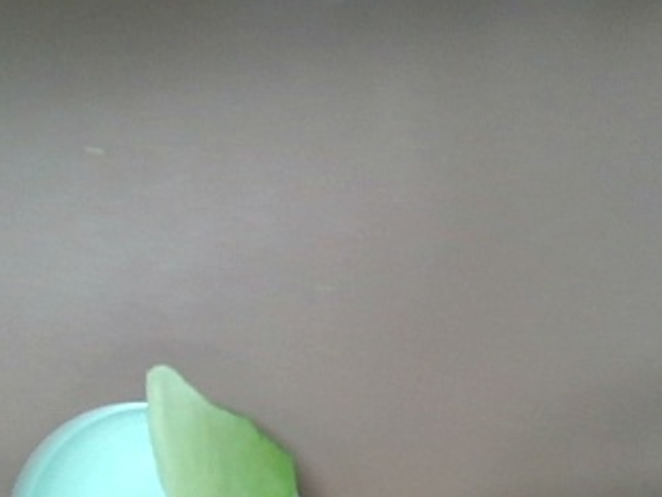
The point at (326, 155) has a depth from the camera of 51.7 cm.
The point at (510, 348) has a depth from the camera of 49.5 cm.
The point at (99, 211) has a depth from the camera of 53.8 cm.
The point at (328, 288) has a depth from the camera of 51.3 cm.
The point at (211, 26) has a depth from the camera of 53.1 cm.
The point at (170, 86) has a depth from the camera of 53.4 cm.
